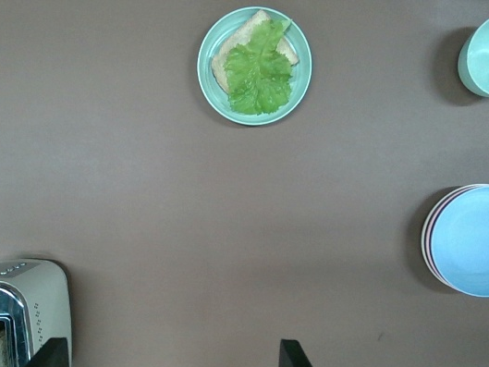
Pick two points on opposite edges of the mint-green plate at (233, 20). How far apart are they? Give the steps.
Actual span ≈ 19.7 cm
Opposite edges: (197, 66), (311, 66)
Apparent span = 311 - 197 = 114 px
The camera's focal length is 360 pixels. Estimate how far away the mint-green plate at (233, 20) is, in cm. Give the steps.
Depth = focal length × actual span / apparent span = 360 × 19.7 / 114 = 62.2 cm
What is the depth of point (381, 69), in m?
0.64
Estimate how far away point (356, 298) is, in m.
0.68
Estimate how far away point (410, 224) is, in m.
0.67
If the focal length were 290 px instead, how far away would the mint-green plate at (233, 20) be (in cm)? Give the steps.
Depth = focal length × actual span / apparent span = 290 × 19.7 / 114 = 50.1 cm
